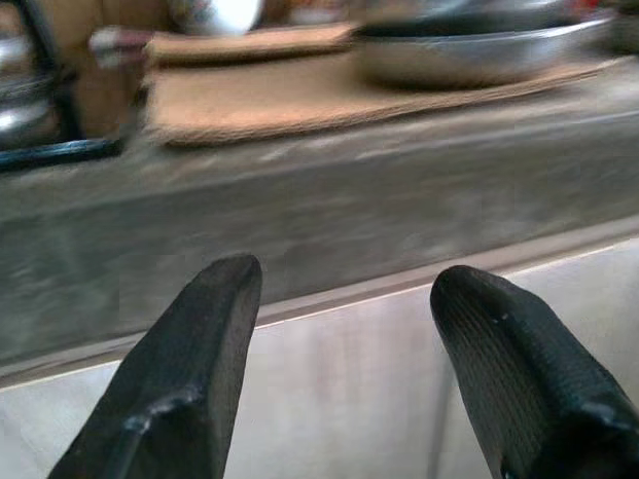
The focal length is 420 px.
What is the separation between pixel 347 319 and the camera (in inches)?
9.47

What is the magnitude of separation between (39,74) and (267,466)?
0.36m

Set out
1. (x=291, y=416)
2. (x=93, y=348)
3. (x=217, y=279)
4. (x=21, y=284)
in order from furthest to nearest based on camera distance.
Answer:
1. (x=291, y=416)
2. (x=93, y=348)
3. (x=21, y=284)
4. (x=217, y=279)

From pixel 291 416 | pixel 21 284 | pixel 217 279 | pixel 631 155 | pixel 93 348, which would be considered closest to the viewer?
pixel 217 279

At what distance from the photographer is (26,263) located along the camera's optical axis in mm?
170

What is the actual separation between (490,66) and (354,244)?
118 mm

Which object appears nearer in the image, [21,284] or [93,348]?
[21,284]

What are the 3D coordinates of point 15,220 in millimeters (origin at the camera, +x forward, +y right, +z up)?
(163, -120, 8)

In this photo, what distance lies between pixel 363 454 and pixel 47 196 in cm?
28.2

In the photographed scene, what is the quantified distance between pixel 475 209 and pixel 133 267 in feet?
0.57

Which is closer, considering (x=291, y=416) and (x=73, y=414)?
(x=73, y=414)

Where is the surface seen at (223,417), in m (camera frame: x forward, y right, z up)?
(0.068, -0.016, -0.029)

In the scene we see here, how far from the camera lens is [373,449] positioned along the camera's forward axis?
0.32 metres

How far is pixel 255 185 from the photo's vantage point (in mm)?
180

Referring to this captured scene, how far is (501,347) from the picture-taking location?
0.07 m

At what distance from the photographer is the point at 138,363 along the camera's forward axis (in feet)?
0.20

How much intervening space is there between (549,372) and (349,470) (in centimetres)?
31.7

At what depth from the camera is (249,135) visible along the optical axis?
19.2 centimetres

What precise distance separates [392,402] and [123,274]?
20.5 centimetres

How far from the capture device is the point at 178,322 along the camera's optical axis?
0.225 feet

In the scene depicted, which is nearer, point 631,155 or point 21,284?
point 21,284

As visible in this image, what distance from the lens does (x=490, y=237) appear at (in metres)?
0.24

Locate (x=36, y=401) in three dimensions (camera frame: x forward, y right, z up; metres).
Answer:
(0.212, -0.145, -0.083)
